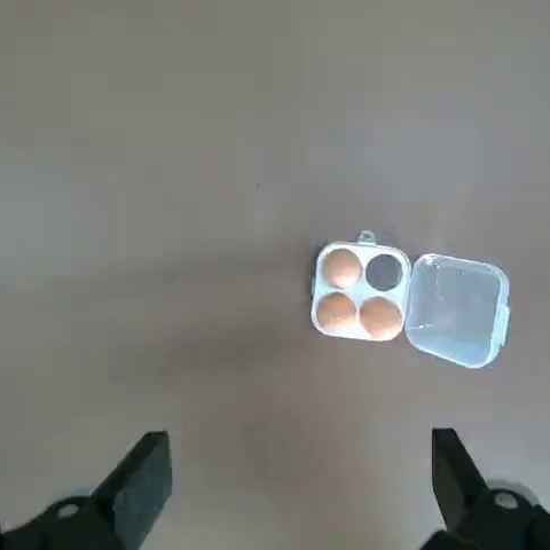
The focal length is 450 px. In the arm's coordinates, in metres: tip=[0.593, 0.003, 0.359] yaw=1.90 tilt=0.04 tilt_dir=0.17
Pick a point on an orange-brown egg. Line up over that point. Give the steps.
Orange-brown egg: pixel (336, 308)
Going straight down, the gripper lands at: (323, 283)
Error right in the image ≈ 0.013 m
Error up in the image ≈ -0.026 m
Image right, in the arm's axes = (cos(yaw), sin(yaw)) = (cos(1.90), sin(1.90)) = (-0.323, 0.946)
Image up, in the arm's axes = (-sin(yaw), cos(yaw)) = (-0.946, -0.323)
Move = error right × image right + error up × image up = 0.013 × (-0.323, 0.946) + (-0.026) × (-0.946, -0.323) = (0.020, 0.021) m
Goal = tip + move = (0.593, 0.003) + (0.020, 0.021) = (0.613, 0.024) m
Distance to move = √(0.020² + 0.021²) = 0.029 m
Lined up to begin with (within 0.02 m)? 0.029 ≥ 0.02, so no
